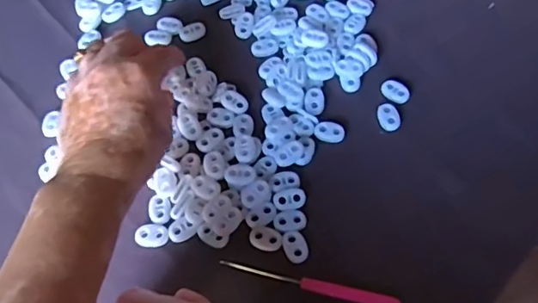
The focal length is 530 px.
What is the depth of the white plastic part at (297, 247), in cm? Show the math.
Endpoints: (295, 231), (295, 264)
True size ≈ 2.2 cm
Size in pixels = 264 - 231 = 33 px
Distance = focal length * true size / size in pixels = 530 * 2.2 / 33 = 35.3 cm
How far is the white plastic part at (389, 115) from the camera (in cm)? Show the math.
Endpoints: (388, 103), (388, 132)
True size ≈ 2.2 cm
Size in pixels = 132 - 103 = 29 px
Distance = focal length * true size / size in pixels = 530 * 2.2 / 29 = 40.2 cm
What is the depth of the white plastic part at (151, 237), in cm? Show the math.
Endpoints: (134, 236), (169, 236)
True size ≈ 2.4 cm
Size in pixels = 169 - 134 = 35 px
Distance = focal length * true size / size in pixels = 530 * 2.4 / 35 = 36.3 cm
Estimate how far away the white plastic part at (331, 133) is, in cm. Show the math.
Endpoints: (313, 132), (345, 132)
True size ≈ 2.3 cm
Size in pixels = 345 - 313 = 32 px
Distance = focal length * true size / size in pixels = 530 * 2.3 / 32 = 38.1 cm
